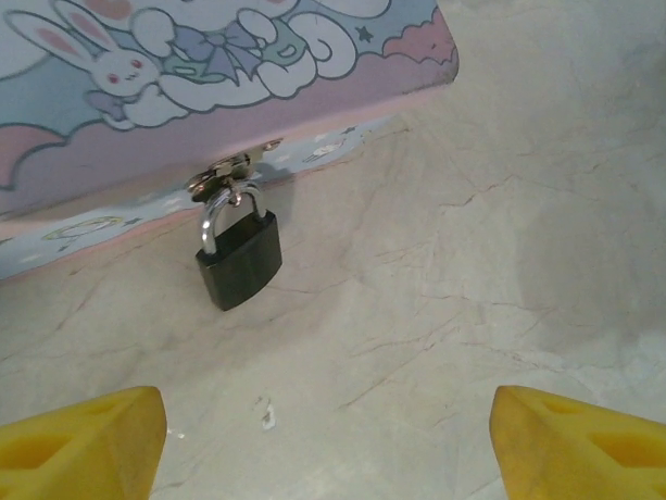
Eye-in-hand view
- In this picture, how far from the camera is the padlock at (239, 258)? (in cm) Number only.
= 14.6
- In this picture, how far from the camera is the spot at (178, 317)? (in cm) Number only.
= 15.8
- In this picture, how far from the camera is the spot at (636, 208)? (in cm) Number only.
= 33.4
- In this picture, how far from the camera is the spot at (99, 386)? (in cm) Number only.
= 14.1
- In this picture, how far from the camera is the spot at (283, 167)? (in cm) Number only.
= 16.5
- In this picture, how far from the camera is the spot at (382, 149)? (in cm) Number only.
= 22.2
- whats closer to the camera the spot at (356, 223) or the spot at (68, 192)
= spot at (68, 192)
